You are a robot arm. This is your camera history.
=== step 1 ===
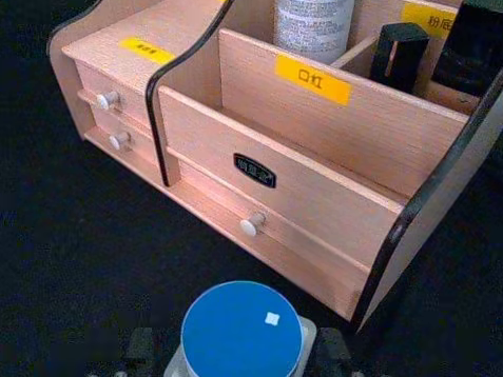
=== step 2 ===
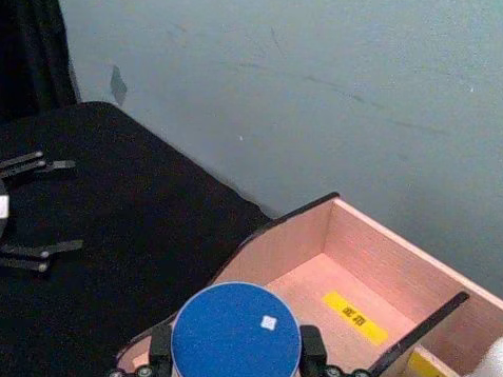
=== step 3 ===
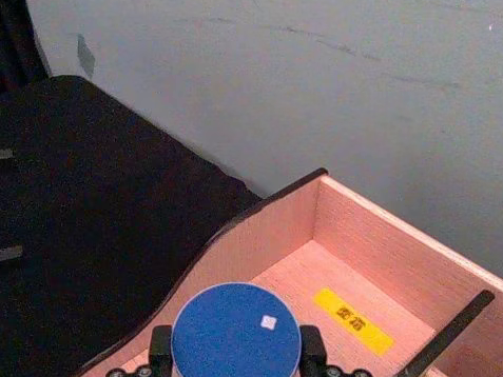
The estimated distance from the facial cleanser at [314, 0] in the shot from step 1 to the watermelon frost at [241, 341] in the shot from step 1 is 18.4 centimetres.
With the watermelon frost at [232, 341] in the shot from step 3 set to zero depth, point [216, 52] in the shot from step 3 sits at 26.4 centimetres.
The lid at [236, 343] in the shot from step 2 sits 14.6 centimetres from the camera.
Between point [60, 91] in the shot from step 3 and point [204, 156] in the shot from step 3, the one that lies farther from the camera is point [60, 91] in the shot from step 3.
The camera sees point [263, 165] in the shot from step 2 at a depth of 50.3 centimetres.
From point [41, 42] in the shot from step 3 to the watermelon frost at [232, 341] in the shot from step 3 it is 83.7 centimetres.
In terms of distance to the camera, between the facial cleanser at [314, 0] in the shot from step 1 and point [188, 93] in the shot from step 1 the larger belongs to point [188, 93] in the shot from step 1.
